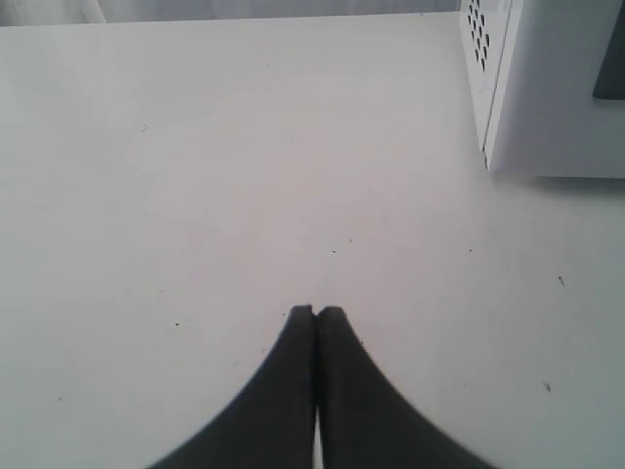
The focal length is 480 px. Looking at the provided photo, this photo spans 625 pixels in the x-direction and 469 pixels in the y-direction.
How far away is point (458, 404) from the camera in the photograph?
23.6 centimetres

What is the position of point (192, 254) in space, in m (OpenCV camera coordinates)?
(-0.081, 0.028, 0.328)

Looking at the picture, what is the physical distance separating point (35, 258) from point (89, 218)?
0.047 m

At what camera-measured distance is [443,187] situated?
36.9cm

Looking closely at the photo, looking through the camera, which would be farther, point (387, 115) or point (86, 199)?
point (387, 115)

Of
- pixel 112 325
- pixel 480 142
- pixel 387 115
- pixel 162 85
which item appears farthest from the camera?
pixel 162 85

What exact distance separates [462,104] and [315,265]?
0.247 metres

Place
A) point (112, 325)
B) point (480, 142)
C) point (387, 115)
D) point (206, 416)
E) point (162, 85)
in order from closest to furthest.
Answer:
point (206, 416), point (112, 325), point (480, 142), point (387, 115), point (162, 85)

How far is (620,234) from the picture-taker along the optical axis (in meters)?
0.319

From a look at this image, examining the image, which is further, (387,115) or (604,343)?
(387,115)

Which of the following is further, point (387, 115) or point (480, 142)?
point (387, 115)

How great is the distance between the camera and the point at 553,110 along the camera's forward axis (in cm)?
29.7

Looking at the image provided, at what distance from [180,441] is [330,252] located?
14.4 centimetres

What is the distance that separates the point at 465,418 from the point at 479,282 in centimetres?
9.0

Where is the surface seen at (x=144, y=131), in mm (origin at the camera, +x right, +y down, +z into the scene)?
(-161, -78, 465)

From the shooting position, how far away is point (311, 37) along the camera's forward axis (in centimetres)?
62.0

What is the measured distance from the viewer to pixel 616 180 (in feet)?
1.177

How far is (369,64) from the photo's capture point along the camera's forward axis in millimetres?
542

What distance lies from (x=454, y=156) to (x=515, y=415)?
222 millimetres

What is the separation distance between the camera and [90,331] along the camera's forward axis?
282 millimetres

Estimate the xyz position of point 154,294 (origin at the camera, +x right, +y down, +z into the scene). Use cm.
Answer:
(-9.8, 5.1, 30.2)

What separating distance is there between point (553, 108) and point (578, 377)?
0.156 m

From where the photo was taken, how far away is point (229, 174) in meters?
0.400
